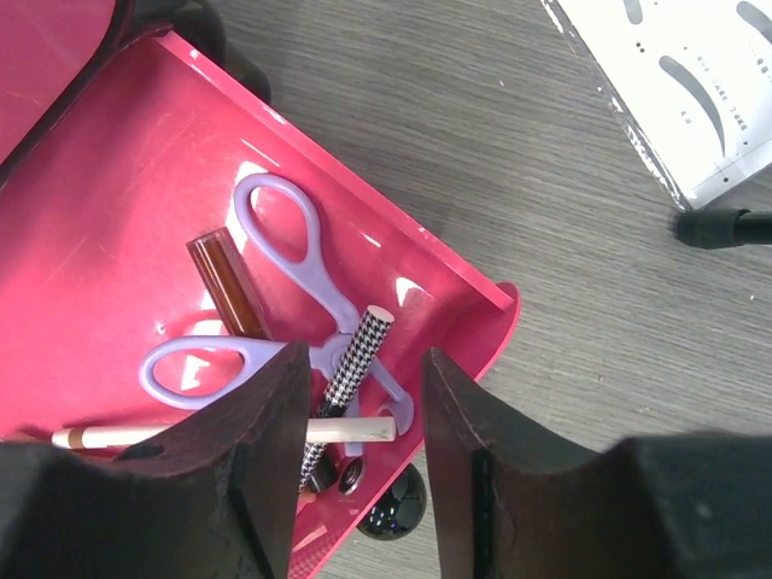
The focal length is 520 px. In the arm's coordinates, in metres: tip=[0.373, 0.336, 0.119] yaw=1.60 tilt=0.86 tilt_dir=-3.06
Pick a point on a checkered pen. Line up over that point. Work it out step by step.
Checkered pen: at (374, 326)
Going straight down, the gripper lands at: (368, 349)
Gap right in the image ~ 0.002 m
Gap up in the image ~ 0.008 m
Image right, in the arm's axes = (cos(yaw), sin(yaw)) = (cos(1.60), sin(1.60)) = (-0.029, 1.000)
Image up, in the arm's axes = (-sin(yaw), cos(yaw)) = (-1.000, -0.029)
Move = gap right * image right + gap up * image up = 0.002 * (-0.029, 1.000) + 0.008 * (-1.000, -0.029) = (-0.008, 0.002) m
Goal = tip + move = (0.373, 0.336) + (-0.008, 0.002) = (0.365, 0.338) m
Length of the move = sqrt((-0.008)**2 + 0.002**2) = 0.008 m
Lined up to begin with (within 0.02 m)? 0.008 < 0.02, so yes
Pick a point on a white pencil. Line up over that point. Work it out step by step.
White pencil: at (332, 431)
Going straight down, the gripper lands at: (368, 349)
Gap right in the image ~ -0.012 m
Gap up in the image ~ -0.026 m
Image right, in the arm's axes = (cos(yaw), sin(yaw)) = (cos(1.60), sin(1.60)) = (-0.029, 1.000)
Image up, in the arm's axes = (-sin(yaw), cos(yaw)) = (-1.000, -0.029)
Move = gap right * image right + gap up * image up = -0.012 * (-0.029, 1.000) + (-0.026) * (-1.000, -0.029) = (0.026, -0.011) m
Goal = tip + move = (0.373, 0.336) + (0.026, -0.011) = (0.399, 0.325) m
Length of the move = sqrt(0.026**2 + (-0.011)**2) = 0.028 m
Lined up to begin with (within 0.02 m)? 0.028 >= 0.02, so no
